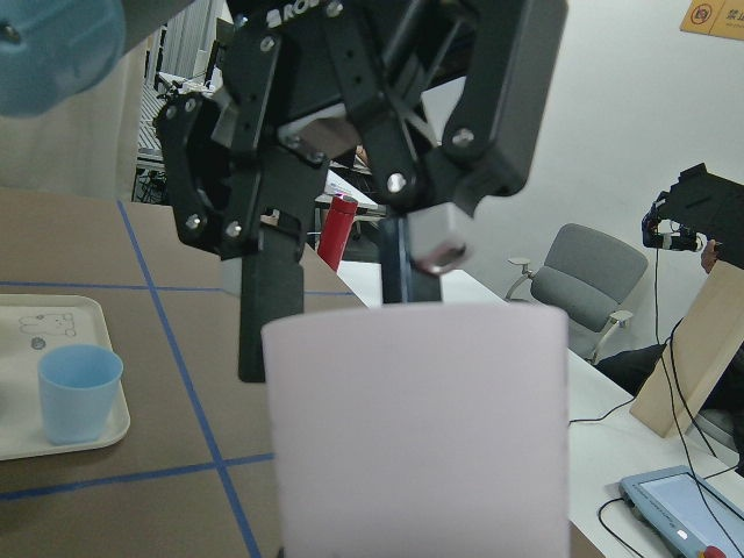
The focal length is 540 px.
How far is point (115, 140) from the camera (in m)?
1.65
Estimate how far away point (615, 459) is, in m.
1.04
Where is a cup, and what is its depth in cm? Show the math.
Position in the image: (78, 374)
Edges: (80, 344), (80, 442)
Size in pixels = 442 - 344 = 98 px
Real size ≈ 9.9 cm
Depth = focal length * real size / size in pixels = 540 * 9.9 / 98 = 54.6 cm
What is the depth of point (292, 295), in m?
0.25
